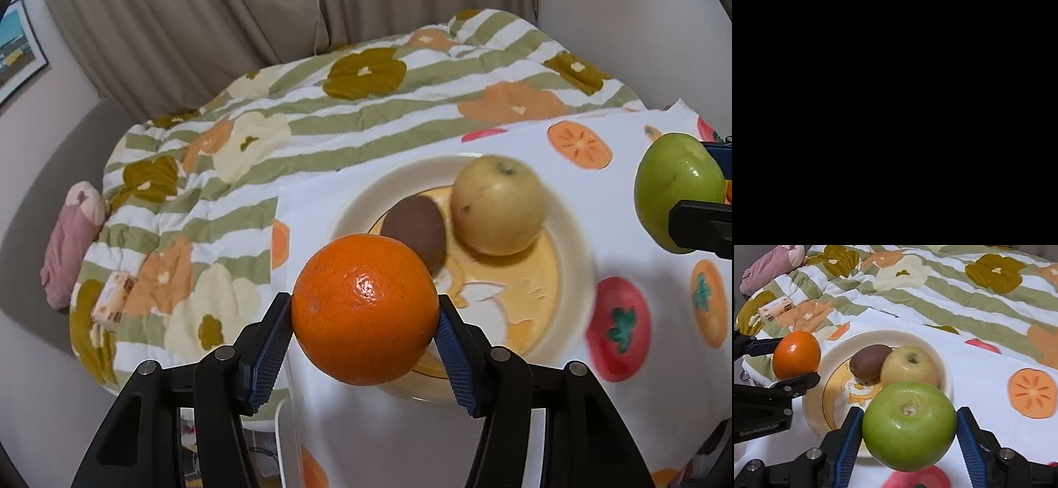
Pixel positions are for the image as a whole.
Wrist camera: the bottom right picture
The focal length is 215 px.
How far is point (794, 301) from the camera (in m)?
0.824
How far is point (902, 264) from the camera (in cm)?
90.9
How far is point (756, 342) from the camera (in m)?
0.190
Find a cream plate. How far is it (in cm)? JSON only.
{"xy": [835, 364], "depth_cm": 32.1}
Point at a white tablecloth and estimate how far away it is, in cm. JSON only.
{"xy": [1028, 433], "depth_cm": 22.3}
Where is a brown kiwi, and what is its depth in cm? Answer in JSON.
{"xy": [871, 361], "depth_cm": 28.3}
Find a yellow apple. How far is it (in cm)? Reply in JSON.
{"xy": [909, 367], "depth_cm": 23.5}
